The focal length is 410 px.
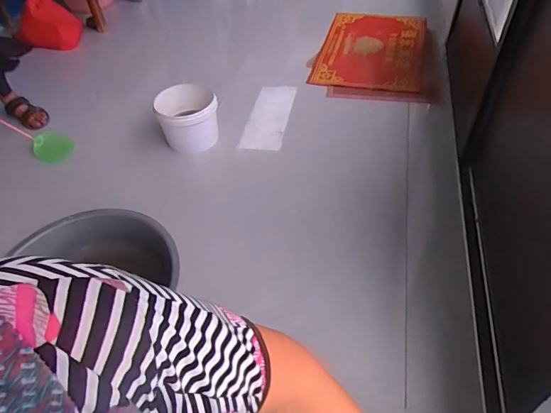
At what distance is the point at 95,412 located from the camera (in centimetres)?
20.5

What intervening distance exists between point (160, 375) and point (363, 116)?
5.464 feet

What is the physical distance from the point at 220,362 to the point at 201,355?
21mm

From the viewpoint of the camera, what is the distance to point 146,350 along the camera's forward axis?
0.23m

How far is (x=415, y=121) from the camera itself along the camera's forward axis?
1636mm

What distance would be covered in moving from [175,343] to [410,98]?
1.65 meters

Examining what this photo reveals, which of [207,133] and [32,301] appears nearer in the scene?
[32,301]

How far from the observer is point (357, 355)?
1013mm

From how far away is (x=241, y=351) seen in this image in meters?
0.31

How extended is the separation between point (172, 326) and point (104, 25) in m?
2.68

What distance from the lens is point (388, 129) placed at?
5.658 feet

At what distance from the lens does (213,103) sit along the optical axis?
1.47 metres

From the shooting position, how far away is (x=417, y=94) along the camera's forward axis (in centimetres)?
169.7

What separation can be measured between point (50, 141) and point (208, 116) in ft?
2.15

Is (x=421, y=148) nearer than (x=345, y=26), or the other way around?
(x=421, y=148)

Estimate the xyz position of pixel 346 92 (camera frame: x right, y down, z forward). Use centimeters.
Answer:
(30.6, -49.3, 177.6)

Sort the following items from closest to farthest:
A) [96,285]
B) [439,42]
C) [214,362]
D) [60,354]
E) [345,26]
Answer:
[60,354] → [96,285] → [214,362] → [439,42] → [345,26]

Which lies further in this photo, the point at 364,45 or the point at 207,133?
the point at 364,45

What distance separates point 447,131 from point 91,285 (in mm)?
1586

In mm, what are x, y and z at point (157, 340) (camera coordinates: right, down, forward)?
(-68, 77, 236)

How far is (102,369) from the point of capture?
204 millimetres

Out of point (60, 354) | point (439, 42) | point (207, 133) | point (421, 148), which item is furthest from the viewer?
point (439, 42)

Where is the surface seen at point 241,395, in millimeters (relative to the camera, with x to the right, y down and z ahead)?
(-26, 143, 311)
